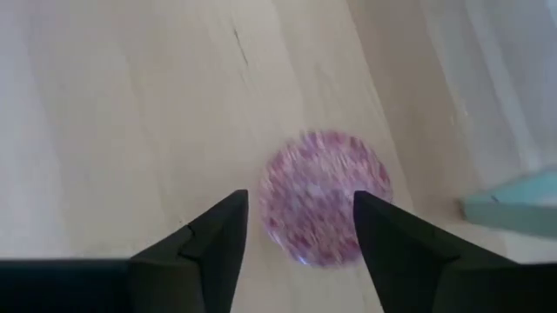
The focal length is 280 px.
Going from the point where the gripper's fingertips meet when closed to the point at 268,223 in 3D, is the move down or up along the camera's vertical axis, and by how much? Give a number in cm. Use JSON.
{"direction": "down", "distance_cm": 2.0}

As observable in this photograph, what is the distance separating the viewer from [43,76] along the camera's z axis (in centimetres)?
15.7

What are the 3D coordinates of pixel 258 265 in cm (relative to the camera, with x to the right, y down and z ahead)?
(-1.0, 6.2, 15.6)

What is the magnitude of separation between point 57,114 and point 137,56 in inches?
2.13

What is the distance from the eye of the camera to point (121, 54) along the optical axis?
16.3 cm

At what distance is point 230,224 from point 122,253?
10.5cm

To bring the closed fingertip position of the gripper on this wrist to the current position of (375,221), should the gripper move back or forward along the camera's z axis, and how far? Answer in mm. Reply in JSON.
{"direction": "back", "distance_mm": 24}

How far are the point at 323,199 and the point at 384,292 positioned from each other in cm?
8.2

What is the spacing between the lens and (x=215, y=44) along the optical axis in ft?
0.554

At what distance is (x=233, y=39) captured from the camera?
0.170 meters

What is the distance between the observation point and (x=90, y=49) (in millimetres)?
161

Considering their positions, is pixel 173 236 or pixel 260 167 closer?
pixel 173 236

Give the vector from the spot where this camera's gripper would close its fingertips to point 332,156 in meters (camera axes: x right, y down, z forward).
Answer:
(0.022, -0.018, 0.057)

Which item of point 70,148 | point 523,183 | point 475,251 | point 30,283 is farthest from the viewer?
point 523,183

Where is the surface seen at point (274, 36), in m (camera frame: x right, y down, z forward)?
(-0.002, -0.073, 0.173)

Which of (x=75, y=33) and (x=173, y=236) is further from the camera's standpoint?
(x=75, y=33)

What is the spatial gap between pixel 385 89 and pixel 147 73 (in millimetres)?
144

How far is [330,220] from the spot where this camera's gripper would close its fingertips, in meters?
0.059

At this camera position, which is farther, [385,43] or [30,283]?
[385,43]

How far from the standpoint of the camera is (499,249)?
17.1 centimetres

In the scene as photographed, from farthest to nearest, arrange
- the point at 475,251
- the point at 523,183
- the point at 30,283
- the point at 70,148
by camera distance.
the point at 523,183, the point at 70,148, the point at 475,251, the point at 30,283

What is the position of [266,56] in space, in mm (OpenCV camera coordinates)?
(-6, -60, 171)

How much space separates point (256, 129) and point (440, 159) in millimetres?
116

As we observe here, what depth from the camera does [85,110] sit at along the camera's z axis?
0.515ft

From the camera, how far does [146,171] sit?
0.513ft

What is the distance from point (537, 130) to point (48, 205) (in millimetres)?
299

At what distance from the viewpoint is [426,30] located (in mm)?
185
